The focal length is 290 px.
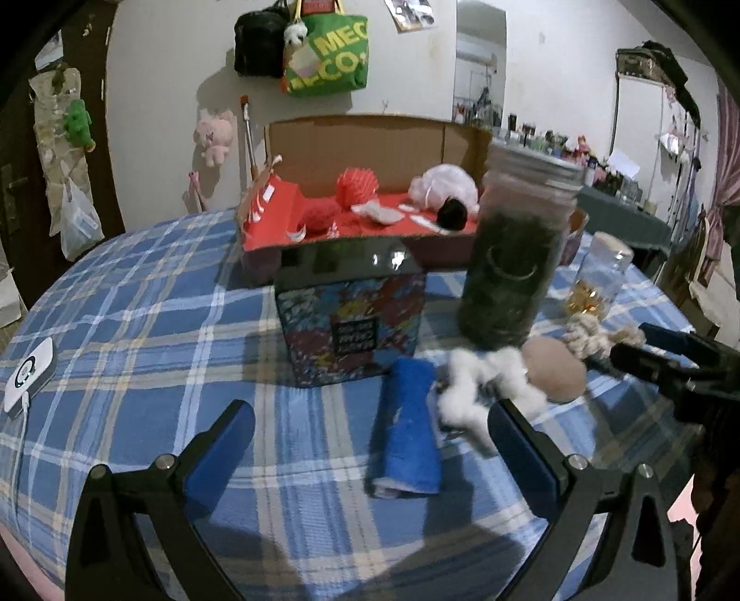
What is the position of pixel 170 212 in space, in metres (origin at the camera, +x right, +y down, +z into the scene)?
(-1.017, -0.549, 1.101)

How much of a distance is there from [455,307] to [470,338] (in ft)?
0.114

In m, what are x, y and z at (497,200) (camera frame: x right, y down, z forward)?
(0.067, -0.064, 0.131)

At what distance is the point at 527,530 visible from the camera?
0.286 ft

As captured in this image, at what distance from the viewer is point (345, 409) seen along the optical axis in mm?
143

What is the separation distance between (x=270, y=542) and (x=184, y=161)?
1.478 meters

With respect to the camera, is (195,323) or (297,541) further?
(195,323)

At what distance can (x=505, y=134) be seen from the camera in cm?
108.1

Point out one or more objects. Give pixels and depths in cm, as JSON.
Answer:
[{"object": "fluffy white scrunchie", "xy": [481, 393], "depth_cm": 14.3}, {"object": "round beige puff", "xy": [555, 370], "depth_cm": 15.1}, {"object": "rolled blue towel", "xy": [407, 430], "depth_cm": 11.6}, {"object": "worktop", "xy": [139, 296], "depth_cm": 21.4}]

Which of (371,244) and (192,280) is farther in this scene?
(192,280)

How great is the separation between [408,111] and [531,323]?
1.305m

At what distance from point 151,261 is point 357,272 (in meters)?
0.311

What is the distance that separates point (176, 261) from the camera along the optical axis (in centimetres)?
26.5

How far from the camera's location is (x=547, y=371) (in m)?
0.152

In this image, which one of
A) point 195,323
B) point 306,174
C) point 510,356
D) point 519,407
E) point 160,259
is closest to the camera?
point 519,407

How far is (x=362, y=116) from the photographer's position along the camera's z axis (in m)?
0.353

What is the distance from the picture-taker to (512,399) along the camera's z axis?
133mm

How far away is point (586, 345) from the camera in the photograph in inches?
6.10
